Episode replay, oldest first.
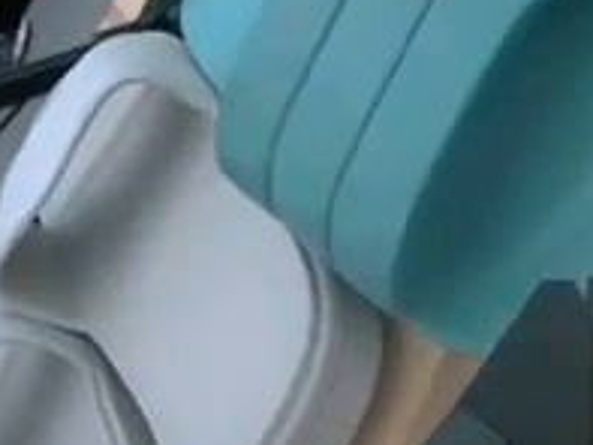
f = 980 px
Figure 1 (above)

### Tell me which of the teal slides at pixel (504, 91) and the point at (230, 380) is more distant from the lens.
the point at (230, 380)

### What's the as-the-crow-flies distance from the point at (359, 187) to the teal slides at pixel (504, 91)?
1.7 inches

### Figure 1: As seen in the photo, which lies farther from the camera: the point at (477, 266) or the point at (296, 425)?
the point at (296, 425)

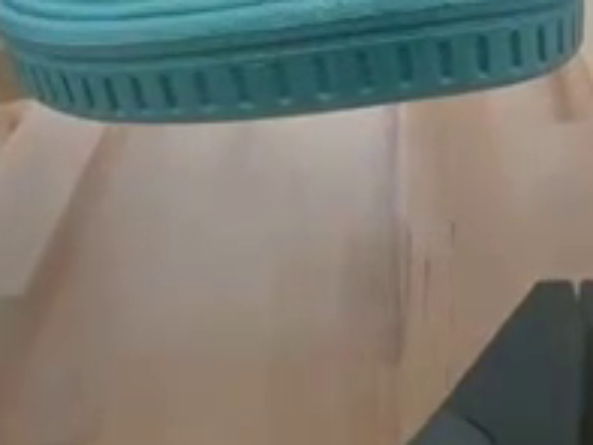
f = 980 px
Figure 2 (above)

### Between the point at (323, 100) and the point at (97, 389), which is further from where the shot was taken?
the point at (97, 389)

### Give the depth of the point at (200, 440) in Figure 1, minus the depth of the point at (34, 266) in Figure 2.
-4.4 inches

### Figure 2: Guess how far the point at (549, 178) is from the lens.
15.1 inches

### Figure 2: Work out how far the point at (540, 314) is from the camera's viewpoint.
3.7 inches

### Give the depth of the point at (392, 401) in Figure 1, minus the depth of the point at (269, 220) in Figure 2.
-4.8 inches

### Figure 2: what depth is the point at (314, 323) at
13.5 inches

